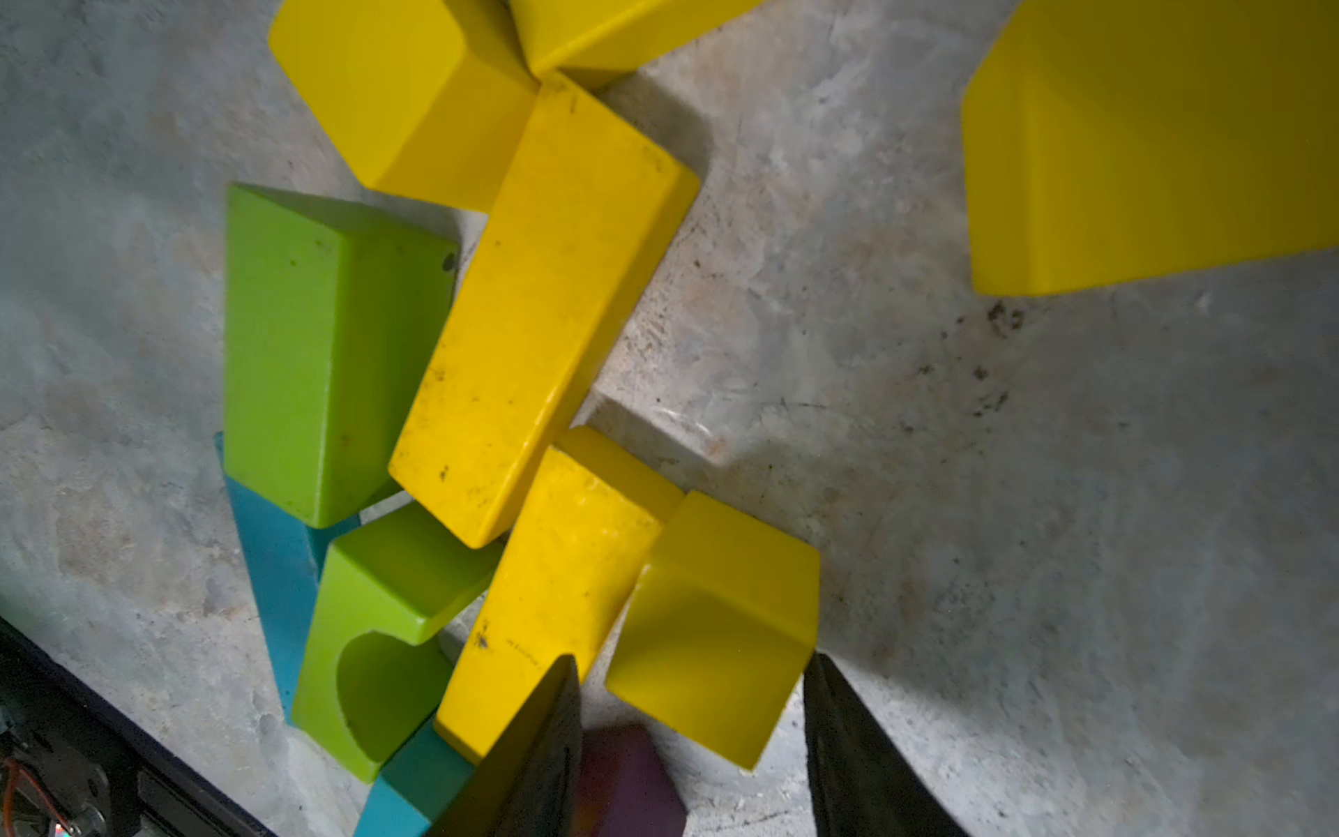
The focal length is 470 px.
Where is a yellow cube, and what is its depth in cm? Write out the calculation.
Location: (713, 622)
Opposite edges: (635, 588), (802, 670)
Size in the image = √((802 − 635)² + (670 − 588)²) = 186 px
Actual size ≈ 3.0 cm
Depth = focal length × actual size ÷ size in the image = 470 × 3.0 ÷ 186 = 7.6 cm
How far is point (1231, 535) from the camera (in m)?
0.083
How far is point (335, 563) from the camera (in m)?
0.105
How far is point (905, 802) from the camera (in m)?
0.061
